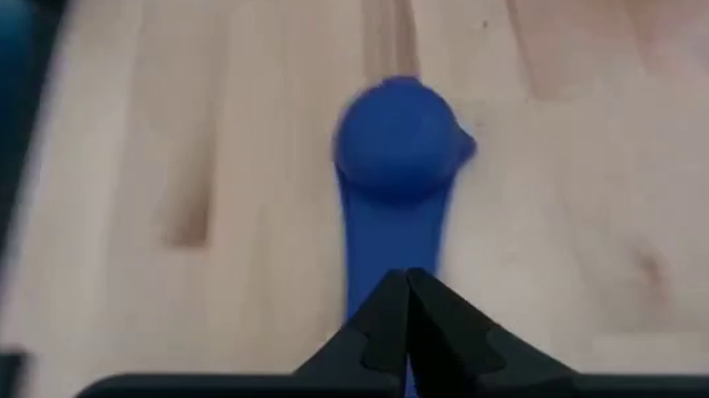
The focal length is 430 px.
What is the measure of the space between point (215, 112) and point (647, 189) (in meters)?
0.179

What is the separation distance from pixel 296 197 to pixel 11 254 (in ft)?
0.412

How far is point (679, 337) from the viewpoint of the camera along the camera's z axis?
0.446ft

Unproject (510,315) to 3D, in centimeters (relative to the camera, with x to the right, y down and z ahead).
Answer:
(5.4, 4.0, 14.6)

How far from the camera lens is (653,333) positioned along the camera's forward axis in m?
0.138

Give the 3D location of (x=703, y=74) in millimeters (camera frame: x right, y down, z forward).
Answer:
(141, -50, 171)

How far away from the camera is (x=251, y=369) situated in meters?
0.151

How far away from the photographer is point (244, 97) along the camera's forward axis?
0.646 feet

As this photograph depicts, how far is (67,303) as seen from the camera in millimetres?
170

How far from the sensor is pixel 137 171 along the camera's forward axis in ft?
0.622

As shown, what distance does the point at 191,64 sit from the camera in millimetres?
209

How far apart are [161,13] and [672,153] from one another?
243 mm

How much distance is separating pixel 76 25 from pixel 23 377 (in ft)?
0.577

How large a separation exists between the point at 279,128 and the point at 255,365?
97 millimetres

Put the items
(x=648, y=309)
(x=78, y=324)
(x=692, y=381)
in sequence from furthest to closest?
(x=78, y=324), (x=648, y=309), (x=692, y=381)

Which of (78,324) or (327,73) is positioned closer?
(78,324)

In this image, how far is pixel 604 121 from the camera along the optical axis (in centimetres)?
16.9

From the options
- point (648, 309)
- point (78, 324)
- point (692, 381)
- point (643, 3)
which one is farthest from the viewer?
point (643, 3)

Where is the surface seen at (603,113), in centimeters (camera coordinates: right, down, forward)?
(10.0, -3.4, 17.0)

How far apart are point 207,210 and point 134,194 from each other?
0.036 m

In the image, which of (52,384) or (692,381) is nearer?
(692,381)

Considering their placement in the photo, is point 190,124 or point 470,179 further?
point 190,124

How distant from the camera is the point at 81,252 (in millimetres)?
178
